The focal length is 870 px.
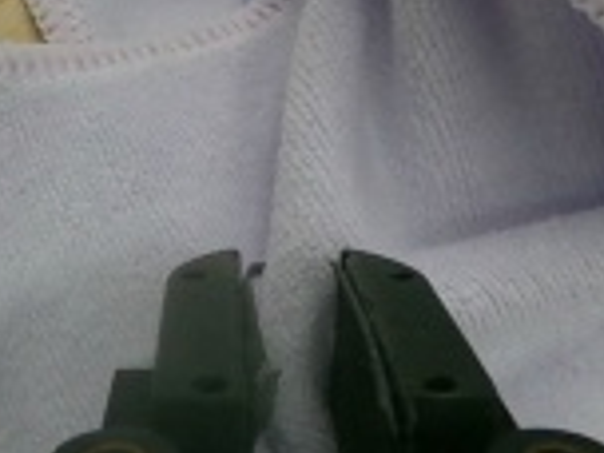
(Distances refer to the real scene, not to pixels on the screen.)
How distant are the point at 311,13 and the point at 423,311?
6.8cm

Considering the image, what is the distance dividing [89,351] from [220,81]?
0.054 metres

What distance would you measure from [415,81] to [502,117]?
0.015 metres

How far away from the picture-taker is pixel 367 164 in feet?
0.433

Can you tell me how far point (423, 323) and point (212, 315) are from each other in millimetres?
22

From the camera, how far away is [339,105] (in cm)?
13.1

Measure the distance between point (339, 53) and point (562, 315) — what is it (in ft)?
0.173

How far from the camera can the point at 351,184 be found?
127 mm

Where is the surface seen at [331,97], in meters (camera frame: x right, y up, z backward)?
(0.004, 0.019, -0.131)

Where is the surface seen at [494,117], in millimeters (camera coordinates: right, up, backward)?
(29, 17, -139)

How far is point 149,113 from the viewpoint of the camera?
137mm

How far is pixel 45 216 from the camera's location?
0.118m

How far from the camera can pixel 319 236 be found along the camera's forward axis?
0.117 m

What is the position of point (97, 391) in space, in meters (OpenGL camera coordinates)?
(-0.027, -0.022, -0.111)

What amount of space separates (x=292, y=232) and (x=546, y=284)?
0.137 feet

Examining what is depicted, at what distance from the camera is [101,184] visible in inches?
4.97

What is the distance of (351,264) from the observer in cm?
10.4

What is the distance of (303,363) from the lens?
4.16 inches
